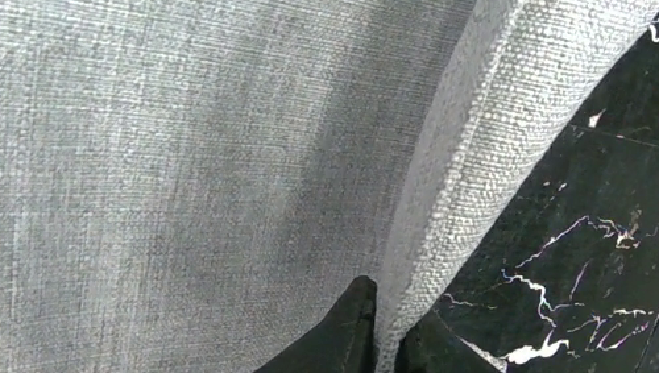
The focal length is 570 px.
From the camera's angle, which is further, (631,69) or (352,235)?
(631,69)

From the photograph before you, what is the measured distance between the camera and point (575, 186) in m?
0.202

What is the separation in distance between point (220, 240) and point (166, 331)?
0.093 ft

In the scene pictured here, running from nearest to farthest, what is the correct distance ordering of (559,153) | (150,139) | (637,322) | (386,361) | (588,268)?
(386,361), (150,139), (559,153), (588,268), (637,322)

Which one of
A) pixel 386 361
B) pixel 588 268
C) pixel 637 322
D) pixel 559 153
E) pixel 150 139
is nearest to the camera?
pixel 386 361

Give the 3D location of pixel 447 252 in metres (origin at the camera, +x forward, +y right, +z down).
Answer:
(0.118, 0.025, 0.014)

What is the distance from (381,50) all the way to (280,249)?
0.060 meters

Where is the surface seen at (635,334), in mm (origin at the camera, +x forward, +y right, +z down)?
(257, 148, 71)

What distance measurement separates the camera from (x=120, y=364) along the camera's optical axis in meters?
0.150

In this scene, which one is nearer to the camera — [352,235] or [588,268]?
[352,235]

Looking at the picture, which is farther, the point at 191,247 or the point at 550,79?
the point at 191,247

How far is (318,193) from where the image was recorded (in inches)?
6.21

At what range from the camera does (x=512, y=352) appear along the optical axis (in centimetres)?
21.9

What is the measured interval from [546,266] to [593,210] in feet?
0.095

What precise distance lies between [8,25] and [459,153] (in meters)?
0.090

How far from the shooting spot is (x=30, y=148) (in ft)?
0.412

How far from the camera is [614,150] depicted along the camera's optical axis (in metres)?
0.204

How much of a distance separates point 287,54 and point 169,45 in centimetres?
2.7

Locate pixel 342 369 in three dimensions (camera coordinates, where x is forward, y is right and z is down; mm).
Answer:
(86, 2, 28)

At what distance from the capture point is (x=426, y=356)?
91 millimetres

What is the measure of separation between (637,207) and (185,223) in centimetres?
18.0

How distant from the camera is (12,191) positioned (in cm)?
12.7

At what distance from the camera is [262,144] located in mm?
146
